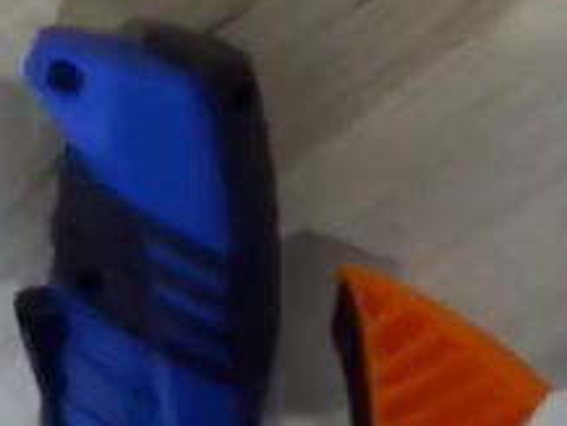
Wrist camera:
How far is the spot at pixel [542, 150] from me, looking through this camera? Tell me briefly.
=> Close to 220 mm.
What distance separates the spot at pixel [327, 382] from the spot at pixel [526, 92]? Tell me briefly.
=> Estimated: 81 mm.
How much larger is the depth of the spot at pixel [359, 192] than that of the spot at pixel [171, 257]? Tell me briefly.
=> About 62 mm.
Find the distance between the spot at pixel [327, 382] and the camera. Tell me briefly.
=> About 237 mm.
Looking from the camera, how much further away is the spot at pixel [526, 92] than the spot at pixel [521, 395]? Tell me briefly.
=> The gap is 76 mm.
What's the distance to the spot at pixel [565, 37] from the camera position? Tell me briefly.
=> About 211 mm.
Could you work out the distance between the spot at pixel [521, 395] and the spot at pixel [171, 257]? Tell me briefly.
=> The distance is about 57 mm.
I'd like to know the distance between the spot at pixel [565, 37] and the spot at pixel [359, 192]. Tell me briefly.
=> Somewhere around 52 mm.
